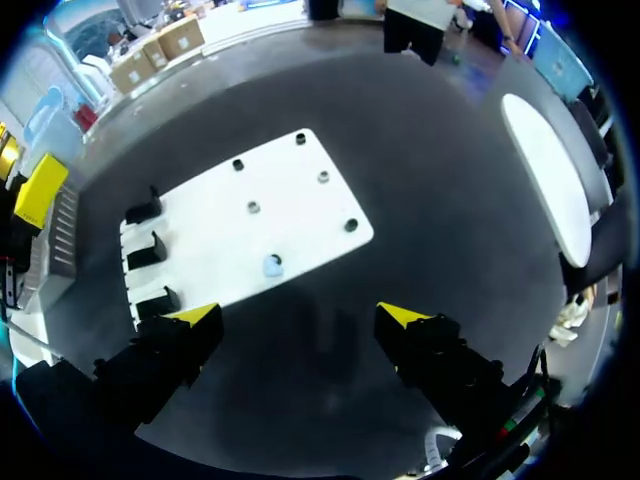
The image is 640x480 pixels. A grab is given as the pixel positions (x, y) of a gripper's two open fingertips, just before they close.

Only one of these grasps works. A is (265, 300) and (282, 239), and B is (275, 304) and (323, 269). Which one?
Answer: A

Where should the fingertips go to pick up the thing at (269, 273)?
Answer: [[260, 281], [290, 259]]

